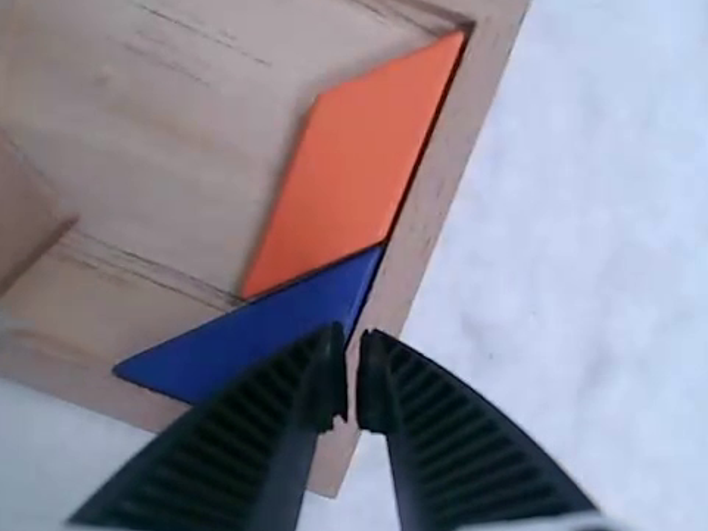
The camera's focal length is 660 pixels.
Question: How far is the blue triangle seen at (255, 327) from me, looking through this camera (inches)?
Answer: 5.9 inches.

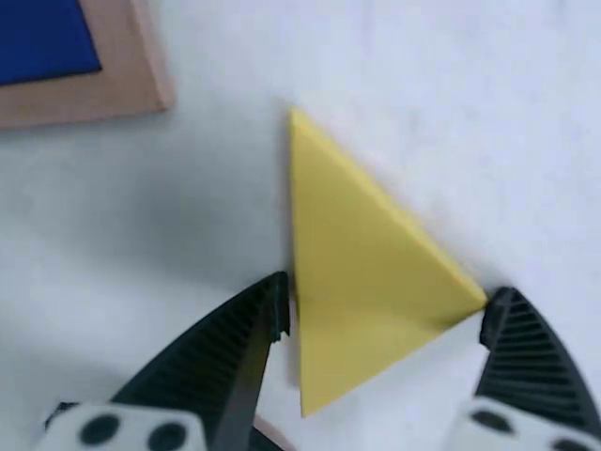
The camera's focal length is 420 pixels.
Question: How far is the spot at (408, 85) from me, looking through this camera (inches)?
Answer: 3.5 inches.

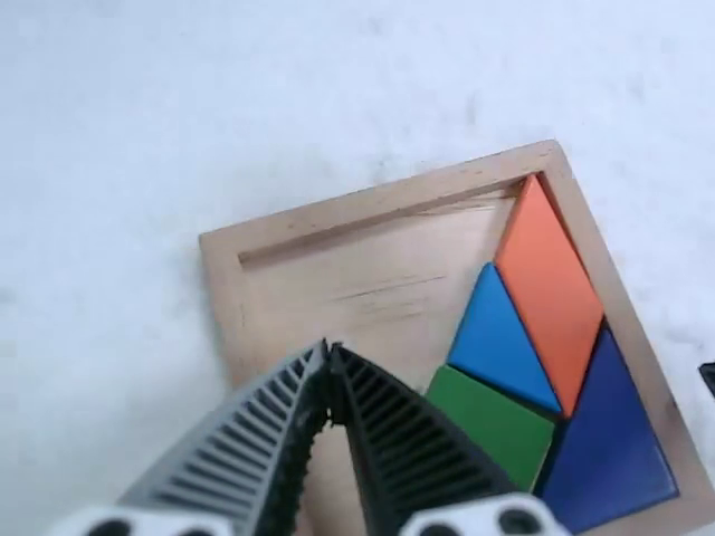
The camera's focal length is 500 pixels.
Question: How far is the spot at (12, 120) from me, looking through this camera (inches)?
Answer: 6.8 inches.

